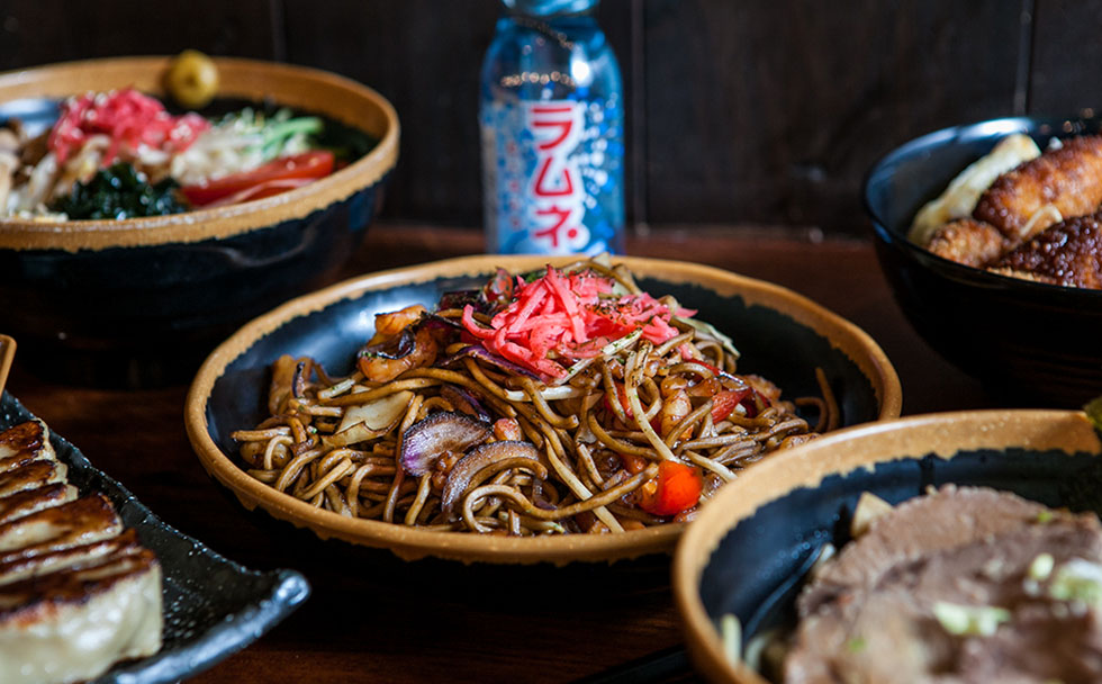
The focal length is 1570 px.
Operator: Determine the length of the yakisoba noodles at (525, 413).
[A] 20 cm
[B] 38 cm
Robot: [A]
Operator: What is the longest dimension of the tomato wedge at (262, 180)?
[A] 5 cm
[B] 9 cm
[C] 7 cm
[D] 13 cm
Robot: [C]
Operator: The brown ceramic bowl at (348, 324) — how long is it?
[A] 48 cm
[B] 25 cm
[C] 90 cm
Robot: [B]
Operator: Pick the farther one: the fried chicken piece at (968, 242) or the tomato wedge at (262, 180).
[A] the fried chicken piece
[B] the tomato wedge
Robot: [B]
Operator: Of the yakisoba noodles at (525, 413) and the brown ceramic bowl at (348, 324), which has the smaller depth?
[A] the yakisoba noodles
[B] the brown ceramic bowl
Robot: [A]
